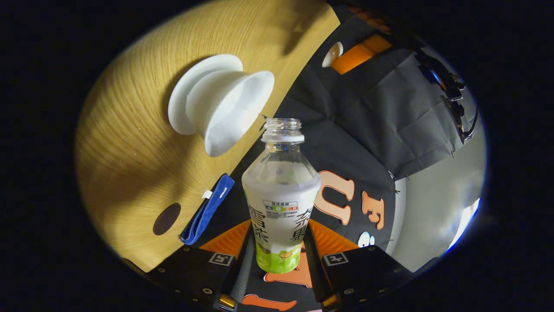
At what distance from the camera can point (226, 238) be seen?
0.310 feet

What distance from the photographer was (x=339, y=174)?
2.421ft

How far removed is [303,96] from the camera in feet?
2.589

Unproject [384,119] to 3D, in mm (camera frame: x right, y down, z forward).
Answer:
(878, -373, 849)

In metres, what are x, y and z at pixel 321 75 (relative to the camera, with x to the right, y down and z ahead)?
(0.304, -0.672, 0.768)

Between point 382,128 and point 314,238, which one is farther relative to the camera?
point 382,128

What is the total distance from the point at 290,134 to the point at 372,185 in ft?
3.467

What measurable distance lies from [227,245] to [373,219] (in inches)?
43.22

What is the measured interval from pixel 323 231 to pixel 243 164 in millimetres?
579

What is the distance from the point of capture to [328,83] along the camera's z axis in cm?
78.6

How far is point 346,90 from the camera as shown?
0.799 m

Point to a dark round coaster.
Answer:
[166, 219]

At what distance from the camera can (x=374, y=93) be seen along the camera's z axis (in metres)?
0.756

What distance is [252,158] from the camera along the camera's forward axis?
671mm

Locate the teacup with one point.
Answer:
(229, 108)

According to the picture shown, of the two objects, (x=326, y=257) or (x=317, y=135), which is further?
(x=317, y=135)

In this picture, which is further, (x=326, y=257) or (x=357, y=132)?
(x=357, y=132)

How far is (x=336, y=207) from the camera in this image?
0.649 m

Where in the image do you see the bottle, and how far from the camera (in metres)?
(281,195), 0.078 metres

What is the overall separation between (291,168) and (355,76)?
1.043 meters
